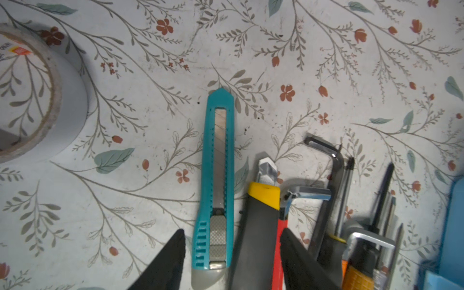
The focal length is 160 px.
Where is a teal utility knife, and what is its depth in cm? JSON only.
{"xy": [213, 234], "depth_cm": 13.7}
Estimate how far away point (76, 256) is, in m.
0.133
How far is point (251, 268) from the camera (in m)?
0.140
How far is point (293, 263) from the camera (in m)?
0.075
